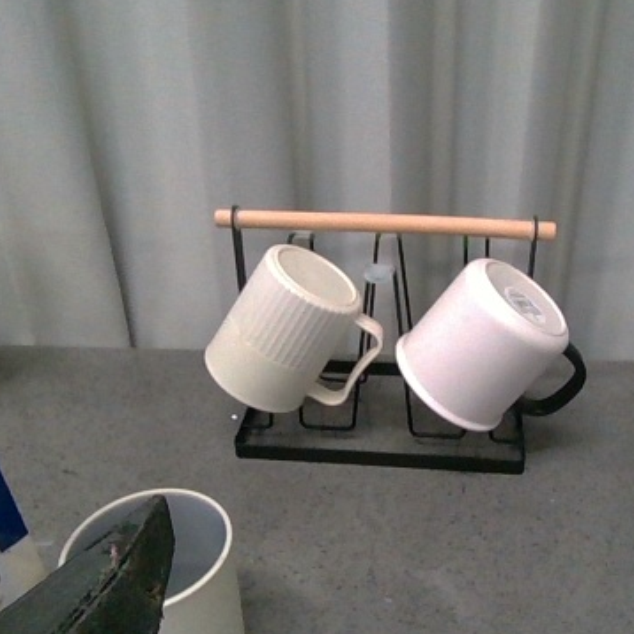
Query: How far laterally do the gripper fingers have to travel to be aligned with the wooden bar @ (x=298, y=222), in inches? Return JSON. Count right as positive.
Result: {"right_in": -3.1}
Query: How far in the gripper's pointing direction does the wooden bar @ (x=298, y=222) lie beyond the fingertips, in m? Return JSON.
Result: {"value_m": 0.425}
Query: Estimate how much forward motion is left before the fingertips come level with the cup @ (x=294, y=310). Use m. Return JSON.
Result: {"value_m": 0.340}
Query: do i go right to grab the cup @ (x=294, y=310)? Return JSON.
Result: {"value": false}
